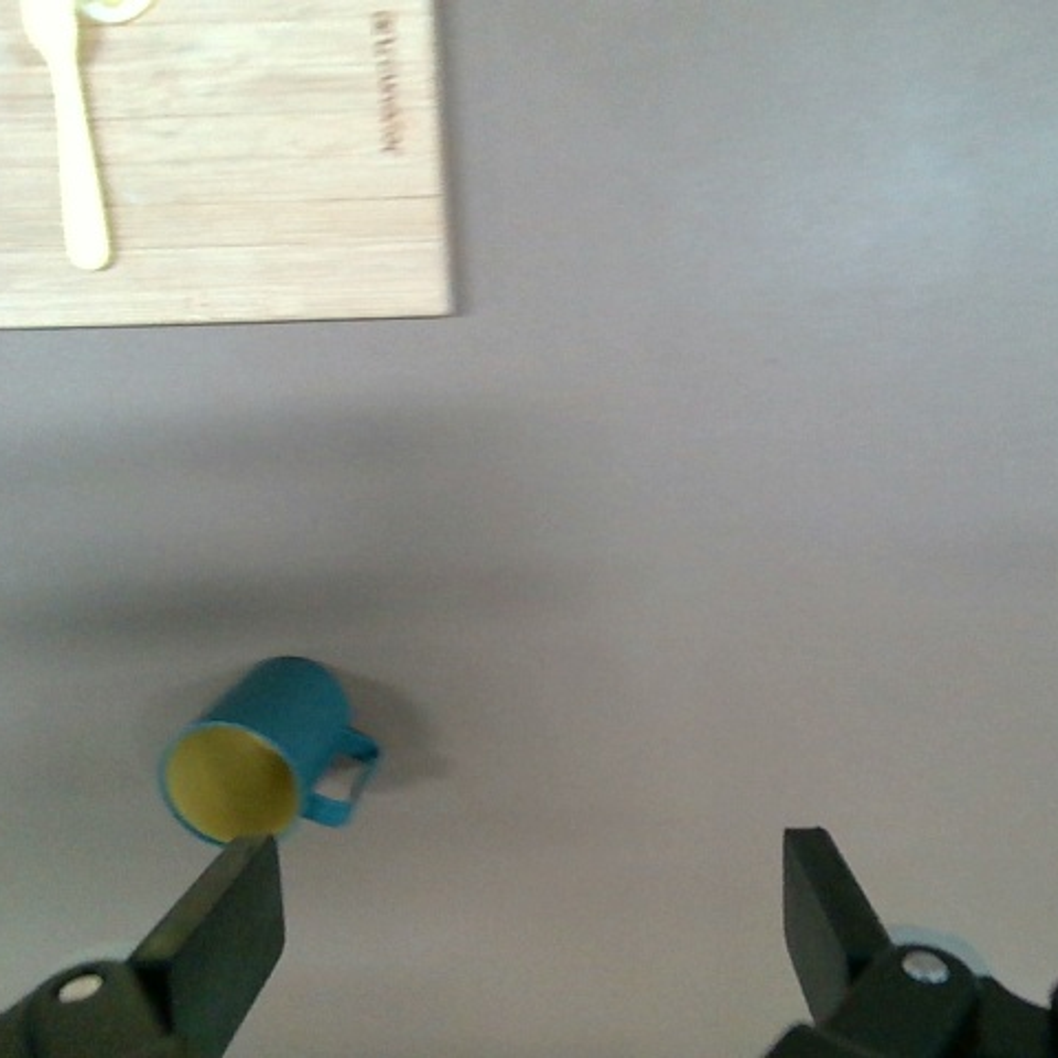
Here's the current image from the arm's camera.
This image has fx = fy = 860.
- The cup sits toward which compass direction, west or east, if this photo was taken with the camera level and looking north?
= west
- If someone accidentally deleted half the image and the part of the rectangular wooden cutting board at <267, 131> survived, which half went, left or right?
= right
